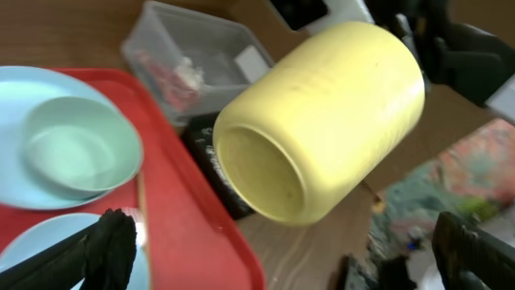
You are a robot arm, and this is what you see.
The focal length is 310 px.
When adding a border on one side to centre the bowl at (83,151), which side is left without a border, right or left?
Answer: right
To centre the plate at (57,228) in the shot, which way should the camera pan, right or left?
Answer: left
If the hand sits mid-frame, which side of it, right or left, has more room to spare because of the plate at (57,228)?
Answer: right
